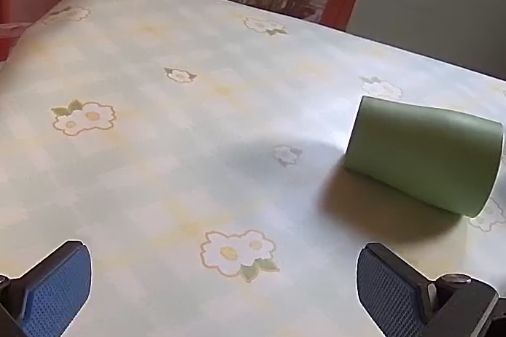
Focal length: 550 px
Work out how far the matte green cup is from the camera's viewpoint. Use meters. A rough figure will do. Return JSON.
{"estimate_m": 0.34}
How about the matte green cup, does it exceed 0.09 m across? Return JSON.
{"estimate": false}
